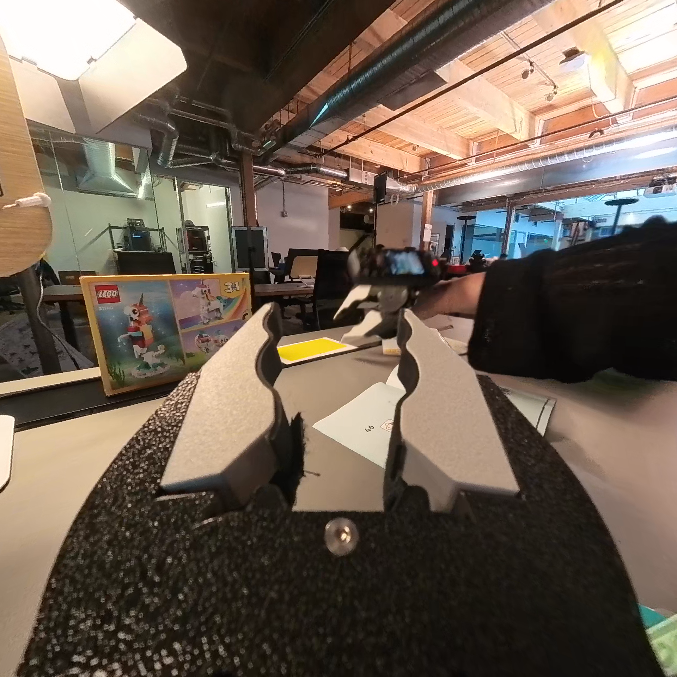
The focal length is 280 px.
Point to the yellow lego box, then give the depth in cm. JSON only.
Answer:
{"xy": [165, 329], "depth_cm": 36.5}

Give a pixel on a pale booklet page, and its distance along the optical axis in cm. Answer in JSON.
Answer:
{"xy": [363, 417], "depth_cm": 29.7}

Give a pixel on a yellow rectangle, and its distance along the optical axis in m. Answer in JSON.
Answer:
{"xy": [311, 349], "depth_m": 0.530}

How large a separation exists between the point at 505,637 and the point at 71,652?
61mm

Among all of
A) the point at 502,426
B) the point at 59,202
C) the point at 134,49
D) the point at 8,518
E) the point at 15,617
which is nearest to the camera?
the point at 502,426

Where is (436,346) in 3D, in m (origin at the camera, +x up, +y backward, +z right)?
(-0.003, -0.105, 0.036)

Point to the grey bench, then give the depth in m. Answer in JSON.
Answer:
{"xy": [91, 458], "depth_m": 0.236}

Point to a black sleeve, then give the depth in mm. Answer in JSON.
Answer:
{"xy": [571, 307], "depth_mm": 261}

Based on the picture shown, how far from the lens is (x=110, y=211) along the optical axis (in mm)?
4863

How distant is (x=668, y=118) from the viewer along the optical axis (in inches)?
152.89

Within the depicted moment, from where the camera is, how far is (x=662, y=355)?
0.229 metres

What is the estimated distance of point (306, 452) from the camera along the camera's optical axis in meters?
0.246

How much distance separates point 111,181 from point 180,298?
6316 millimetres

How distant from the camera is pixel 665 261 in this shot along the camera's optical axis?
0.216 metres

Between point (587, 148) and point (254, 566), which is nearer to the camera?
point (254, 566)

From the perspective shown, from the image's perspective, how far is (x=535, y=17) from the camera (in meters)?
2.558

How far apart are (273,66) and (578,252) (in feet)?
14.929

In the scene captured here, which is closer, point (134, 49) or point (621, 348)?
point (621, 348)

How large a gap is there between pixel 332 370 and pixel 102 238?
621.3cm

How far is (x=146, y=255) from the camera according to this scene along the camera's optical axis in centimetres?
270.3

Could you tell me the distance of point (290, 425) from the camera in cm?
28.6

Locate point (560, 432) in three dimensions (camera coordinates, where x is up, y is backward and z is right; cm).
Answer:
(-9.2, -27.6, 21.6)
